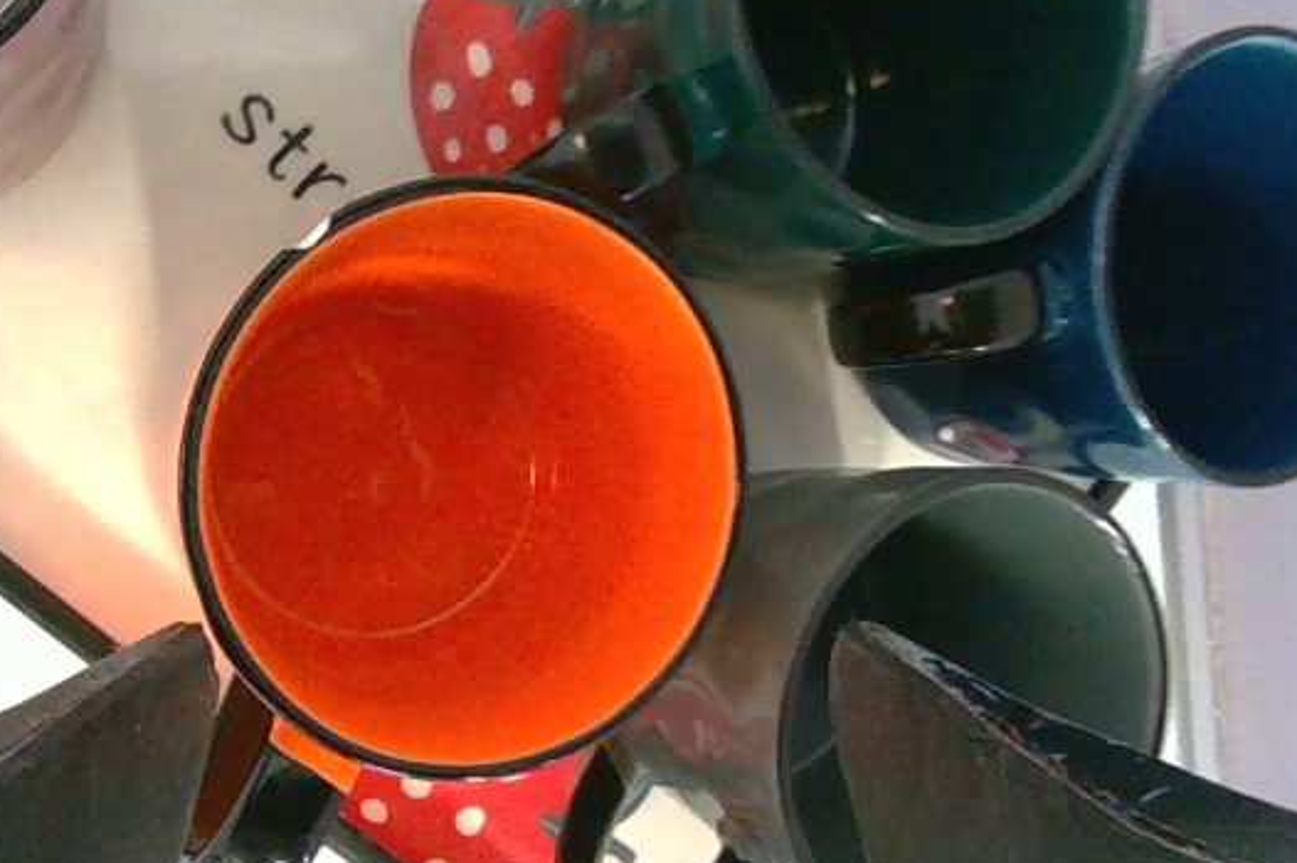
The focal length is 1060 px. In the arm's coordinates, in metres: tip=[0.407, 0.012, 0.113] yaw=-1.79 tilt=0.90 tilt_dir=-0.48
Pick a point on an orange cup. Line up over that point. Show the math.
Orange cup: pixel (459, 442)
Where the gripper would land: (392, 592)
Error right in the image: about 0.015 m
Error up in the image: about 0.034 m
Image right, in the arm's axes = (cos(yaw), sin(yaw)) = (cos(-1.79), sin(-1.79)) = (-0.217, -0.976)
Image up, in the arm's axes = (-sin(yaw), cos(yaw)) = (0.976, -0.217)
Move = error right * image right + error up * image up = 0.015 * (-0.217, -0.976) + 0.034 * (0.976, -0.217) = (0.030, -0.022) m
Target = tip + move = (0.407, 0.012) + (0.030, -0.022) = (0.437, -0.010) m
Length of the move = sqrt(0.030^2 + (-0.022)^2) = 0.037 m
Already lined up (within 0.02 m)? 0.037 >= 0.02, so no
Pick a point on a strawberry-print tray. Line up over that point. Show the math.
Strawberry-print tray: pixel (329, 65)
Where the gripper would land: (392, 592)
Error right in the image: about -0.014 m
Error up in the image: about 0.115 m
Image right, in the arm's axes = (cos(yaw), sin(yaw)) = (cos(-1.79), sin(-1.79)) = (-0.217, -0.976)
Image up, in the arm's axes = (-sin(yaw), cos(yaw)) = (0.976, -0.217)
Move = error right * image right + error up * image up = -0.014 * (-0.217, -0.976) + 0.115 * (0.976, -0.217) = (0.115, -0.011) m
Target = tip + move = (0.407, 0.012) + (0.115, -0.011) = (0.522, 0.001) m
Length of the move = sqrt(0.115^2 + (-0.011)^2) = 0.116 m
Already lined up (within 0.02 m)? 0.116 >= 0.02, so no
